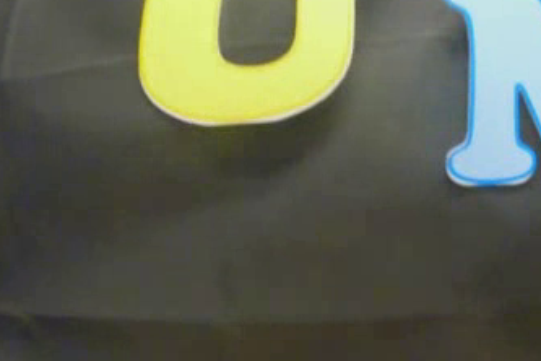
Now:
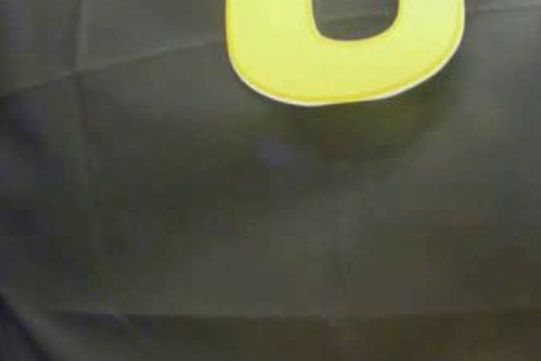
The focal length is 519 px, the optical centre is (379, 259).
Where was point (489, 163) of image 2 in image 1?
[366, 181]
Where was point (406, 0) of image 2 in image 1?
[302, 31]
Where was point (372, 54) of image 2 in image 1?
[267, 80]
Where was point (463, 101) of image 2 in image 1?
[351, 124]
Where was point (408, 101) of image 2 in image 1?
[298, 123]
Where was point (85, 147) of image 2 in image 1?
[2, 152]
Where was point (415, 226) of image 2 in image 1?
[296, 237]
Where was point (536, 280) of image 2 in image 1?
[407, 289]
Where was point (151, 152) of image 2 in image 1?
[62, 160]
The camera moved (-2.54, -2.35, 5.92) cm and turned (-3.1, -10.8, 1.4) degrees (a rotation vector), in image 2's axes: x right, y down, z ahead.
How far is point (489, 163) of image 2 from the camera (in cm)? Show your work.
In image 1: (366, 181)
Lens distortion: too large to triangulate
Estimated depth ≈ 58.7 cm
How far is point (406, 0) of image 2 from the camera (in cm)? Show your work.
In image 1: (302, 31)
Lens distortion: too large to triangulate
Estimated depth ≈ 55.1 cm
